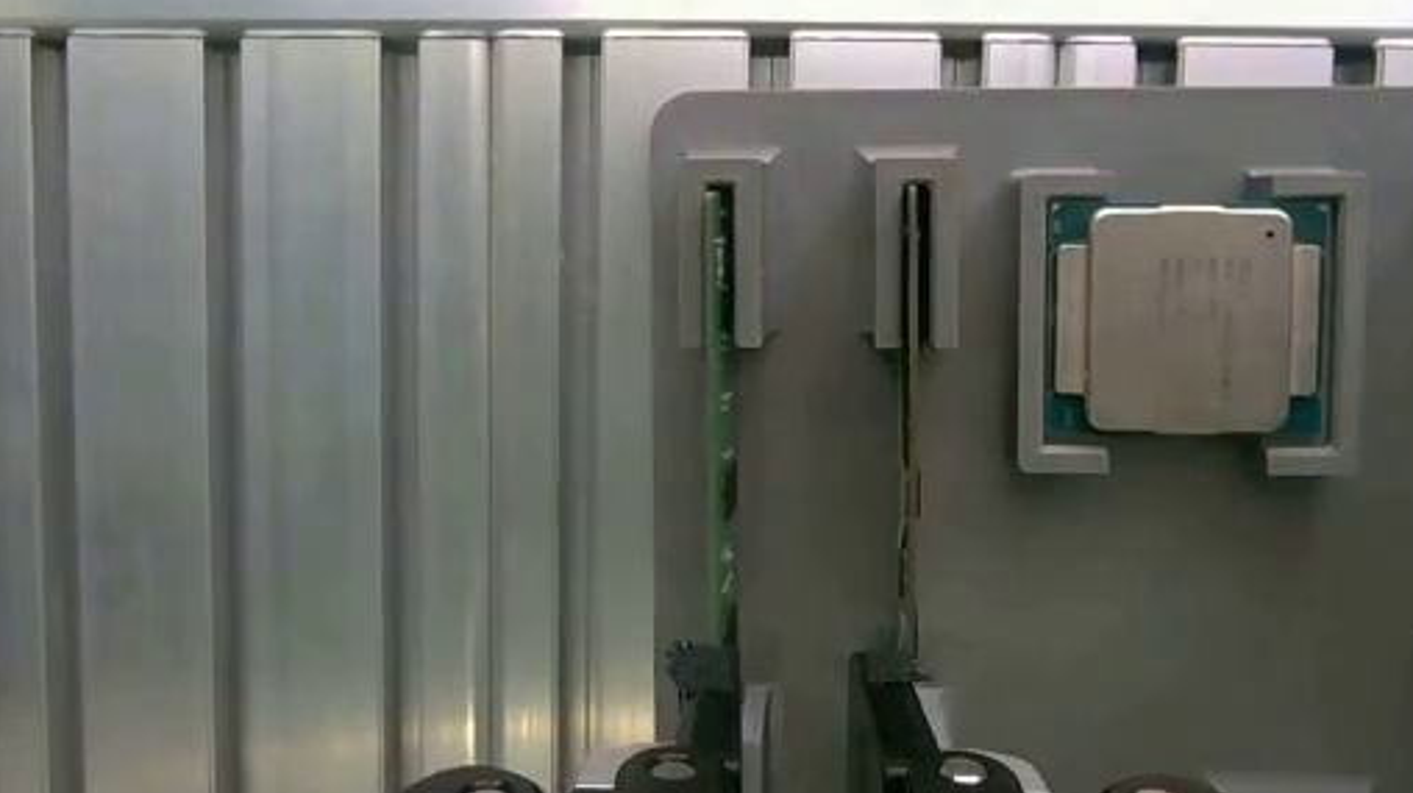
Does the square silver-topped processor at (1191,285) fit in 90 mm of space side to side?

Yes

